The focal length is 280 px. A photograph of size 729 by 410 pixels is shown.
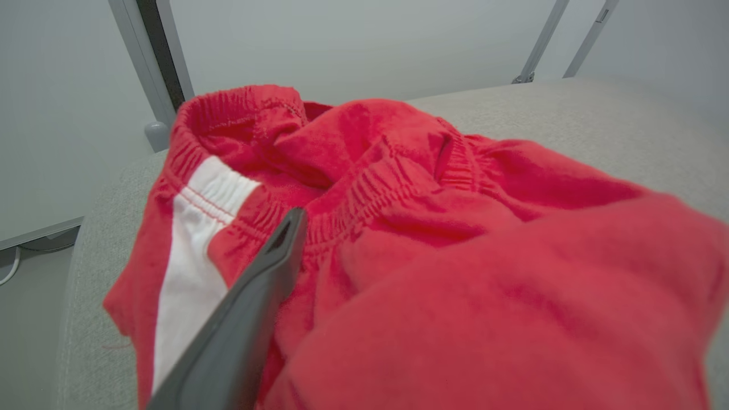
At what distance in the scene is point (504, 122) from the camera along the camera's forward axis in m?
0.360

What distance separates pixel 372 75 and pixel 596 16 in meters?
0.689

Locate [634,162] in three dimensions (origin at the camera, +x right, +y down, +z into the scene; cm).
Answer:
(32.8, -4.8, 32.1)

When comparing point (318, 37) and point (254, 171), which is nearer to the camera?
point (254, 171)

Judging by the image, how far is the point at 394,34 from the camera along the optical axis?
0.613 metres

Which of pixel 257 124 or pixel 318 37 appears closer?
pixel 257 124

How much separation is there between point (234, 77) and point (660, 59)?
1.014 m

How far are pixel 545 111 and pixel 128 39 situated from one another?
2.066 ft

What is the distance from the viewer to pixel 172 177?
110 mm

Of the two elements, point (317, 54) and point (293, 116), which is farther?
point (317, 54)

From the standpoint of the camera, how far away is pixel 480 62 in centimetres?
81.2

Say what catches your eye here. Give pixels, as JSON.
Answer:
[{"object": "clothing", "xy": [433, 227]}]

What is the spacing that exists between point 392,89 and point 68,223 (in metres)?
0.763

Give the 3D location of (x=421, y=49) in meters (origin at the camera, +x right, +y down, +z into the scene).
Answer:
(0.143, -0.376, 0.673)

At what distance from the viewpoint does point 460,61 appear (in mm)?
766

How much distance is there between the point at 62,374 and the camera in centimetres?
15.0

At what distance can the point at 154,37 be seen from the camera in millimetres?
412

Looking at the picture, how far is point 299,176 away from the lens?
0.131 metres
